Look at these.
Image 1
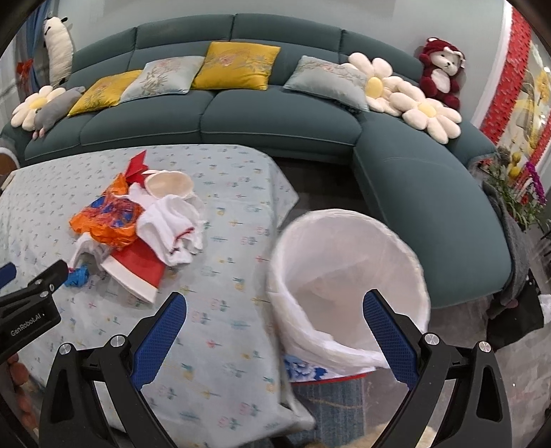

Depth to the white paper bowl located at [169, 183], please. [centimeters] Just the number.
31.2
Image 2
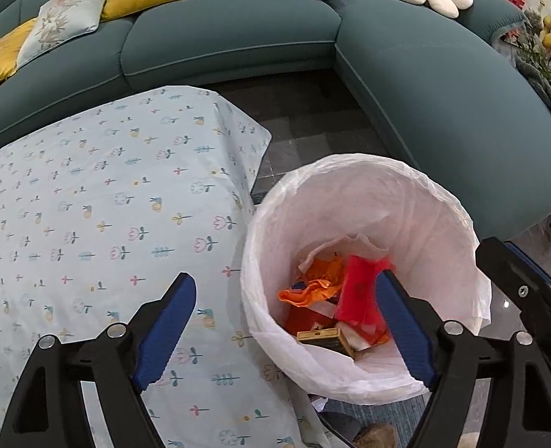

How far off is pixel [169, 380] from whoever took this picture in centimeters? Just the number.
20.0
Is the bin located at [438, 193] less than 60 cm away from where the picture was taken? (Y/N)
Y.
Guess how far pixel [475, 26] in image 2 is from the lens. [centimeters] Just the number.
71.6
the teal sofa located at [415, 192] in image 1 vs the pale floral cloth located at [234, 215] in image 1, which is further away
teal sofa
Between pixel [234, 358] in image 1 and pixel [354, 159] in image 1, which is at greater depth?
pixel [354, 159] in image 1
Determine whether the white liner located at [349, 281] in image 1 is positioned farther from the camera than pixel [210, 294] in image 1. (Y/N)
Y.
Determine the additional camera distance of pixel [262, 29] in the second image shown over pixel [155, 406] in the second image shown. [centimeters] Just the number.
46.0
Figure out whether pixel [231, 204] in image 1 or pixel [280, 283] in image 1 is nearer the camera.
pixel [280, 283] in image 1
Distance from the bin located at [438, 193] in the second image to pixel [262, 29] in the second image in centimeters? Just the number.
68.9
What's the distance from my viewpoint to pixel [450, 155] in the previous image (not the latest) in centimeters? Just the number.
84.1
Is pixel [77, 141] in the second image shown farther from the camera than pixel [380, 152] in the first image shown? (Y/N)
N.
